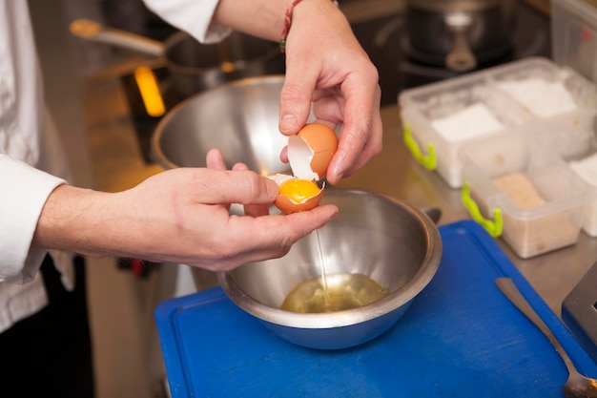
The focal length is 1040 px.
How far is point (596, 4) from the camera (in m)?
1.132
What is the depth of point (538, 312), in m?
0.926
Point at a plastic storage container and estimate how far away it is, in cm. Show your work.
Position in the image: (523, 194)
Edge pixels: (466, 146), (577, 239)
Size in pixels = sqrt((577 - 466)**2 + (239 - 146)**2) = 145 px
Real size ~ 14.3 cm
Distance from the camera = focal length * real size / size in pixels = 1040 * 14.3 / 145 = 102.6 cm
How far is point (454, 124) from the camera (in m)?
1.129
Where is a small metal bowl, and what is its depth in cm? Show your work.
Position in the image: (344, 251)
Edge pixels: (249, 312), (436, 228)
Size in pixels = sqrt((436 - 249)**2 + (312 - 228)**2) = 205 px
Real size ~ 19.0 cm
Distance from the camera = focal length * real size / size in pixels = 1040 * 19.0 / 205 = 96.4 cm
